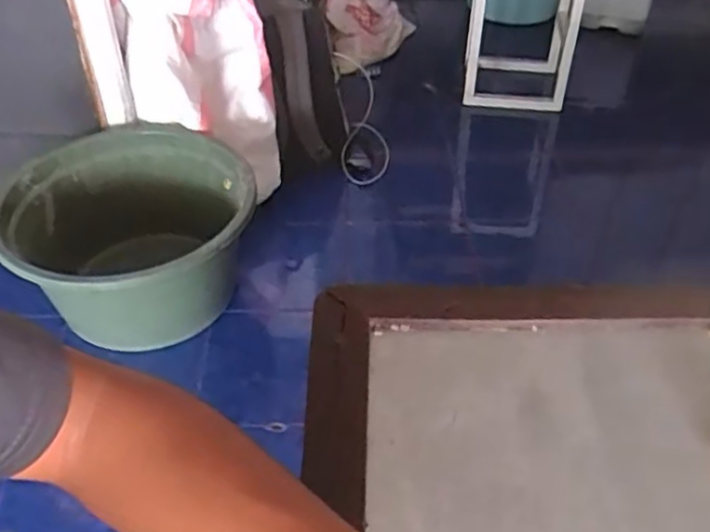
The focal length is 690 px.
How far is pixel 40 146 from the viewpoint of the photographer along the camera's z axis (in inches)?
64.03

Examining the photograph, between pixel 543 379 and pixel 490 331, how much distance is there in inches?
1.98

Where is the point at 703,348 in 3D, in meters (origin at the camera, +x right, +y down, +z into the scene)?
(0.235, 0.055, 0.461)

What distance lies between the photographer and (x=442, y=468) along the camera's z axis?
0.40 m

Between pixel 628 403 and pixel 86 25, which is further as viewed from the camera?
pixel 86 25

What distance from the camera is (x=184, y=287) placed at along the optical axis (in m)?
1.34

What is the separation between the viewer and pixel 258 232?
80.79 inches

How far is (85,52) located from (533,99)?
140.0 centimetres

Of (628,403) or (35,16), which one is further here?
(35,16)

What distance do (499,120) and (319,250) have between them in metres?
0.78

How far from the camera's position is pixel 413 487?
386 mm

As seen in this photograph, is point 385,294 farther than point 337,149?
No

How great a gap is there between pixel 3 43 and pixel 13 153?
274 millimetres

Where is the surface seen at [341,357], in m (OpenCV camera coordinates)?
(-0.008, 0.059, 0.448)

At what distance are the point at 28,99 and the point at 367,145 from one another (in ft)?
2.81

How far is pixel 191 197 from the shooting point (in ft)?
5.09

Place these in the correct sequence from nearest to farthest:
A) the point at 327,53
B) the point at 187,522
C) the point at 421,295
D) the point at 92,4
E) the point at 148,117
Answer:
the point at 187,522 < the point at 421,295 < the point at 92,4 < the point at 148,117 < the point at 327,53

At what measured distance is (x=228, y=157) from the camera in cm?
148.7

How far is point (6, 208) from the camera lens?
1.38 m

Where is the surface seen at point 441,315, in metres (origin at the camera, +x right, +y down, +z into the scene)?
(0.060, 0.034, 0.478)

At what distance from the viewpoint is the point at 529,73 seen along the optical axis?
8.082 feet

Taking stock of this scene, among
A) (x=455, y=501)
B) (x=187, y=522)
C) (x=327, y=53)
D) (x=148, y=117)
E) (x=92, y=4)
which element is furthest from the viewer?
(x=327, y=53)

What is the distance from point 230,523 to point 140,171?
4.472 ft
